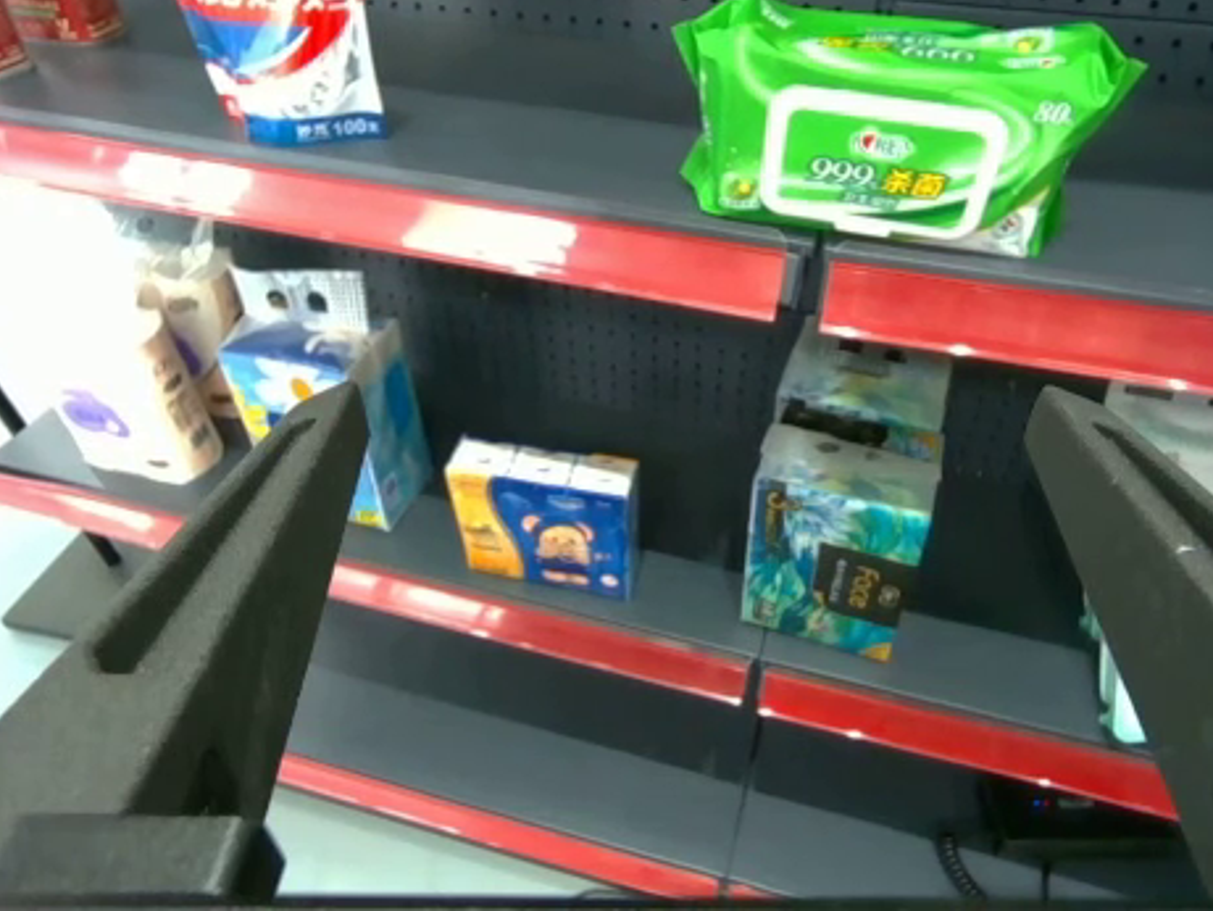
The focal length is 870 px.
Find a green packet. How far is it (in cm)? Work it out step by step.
Pixel: (898, 125)
Endpoints: (702, 106), (1081, 142)
Size in the image = sqrt((1081 - 702)^2 + (142 - 106)^2) = 381 px
True size: about 18.8 cm
Distance = focal length * true size / size in the image = 870 * 18.8 / 381 = 42.9 cm
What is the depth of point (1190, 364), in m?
0.444
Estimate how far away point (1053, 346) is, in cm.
45.5
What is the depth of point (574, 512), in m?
0.705
